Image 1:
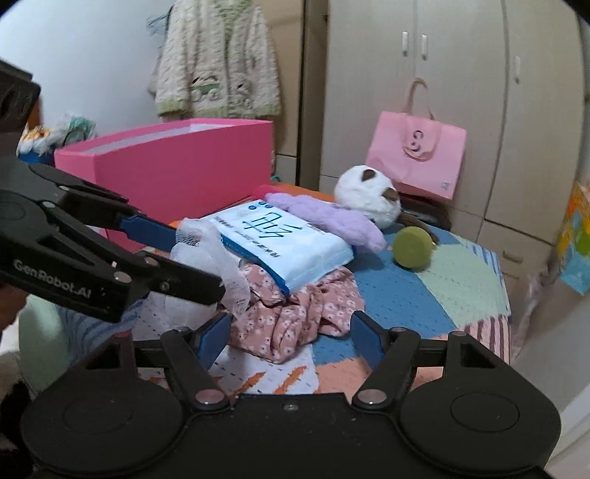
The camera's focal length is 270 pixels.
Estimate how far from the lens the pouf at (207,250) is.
~157 mm
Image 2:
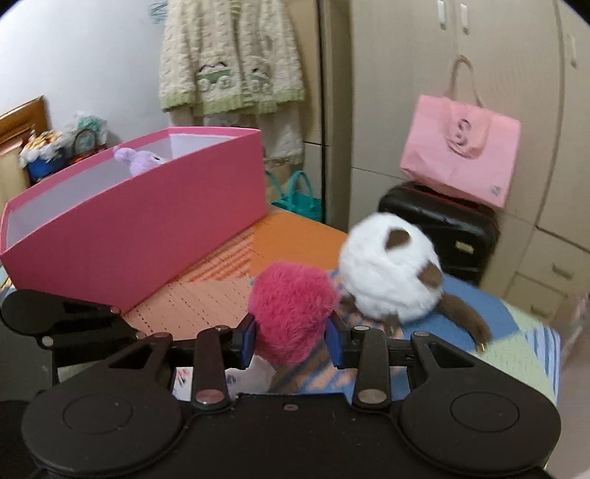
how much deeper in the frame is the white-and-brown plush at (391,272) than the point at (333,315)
~35 mm
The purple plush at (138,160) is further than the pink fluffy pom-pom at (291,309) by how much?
~136 mm
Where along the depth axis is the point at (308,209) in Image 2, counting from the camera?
~1111 mm
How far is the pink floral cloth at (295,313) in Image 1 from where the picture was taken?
~169 mm
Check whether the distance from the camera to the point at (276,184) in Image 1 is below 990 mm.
yes
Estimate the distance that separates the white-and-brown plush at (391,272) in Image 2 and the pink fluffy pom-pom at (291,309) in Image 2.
~78 mm
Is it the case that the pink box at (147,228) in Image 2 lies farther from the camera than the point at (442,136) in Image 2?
no
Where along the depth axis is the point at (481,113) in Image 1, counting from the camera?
~684 mm
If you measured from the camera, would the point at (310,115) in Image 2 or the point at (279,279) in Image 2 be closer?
the point at (279,279) in Image 2
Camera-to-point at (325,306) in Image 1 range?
~177 mm
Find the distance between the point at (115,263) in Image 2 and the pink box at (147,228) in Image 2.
~42 mm
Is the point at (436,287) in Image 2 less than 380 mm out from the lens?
yes
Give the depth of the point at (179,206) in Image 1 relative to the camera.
~296 mm
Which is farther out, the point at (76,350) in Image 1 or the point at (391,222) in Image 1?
the point at (391,222) in Image 1
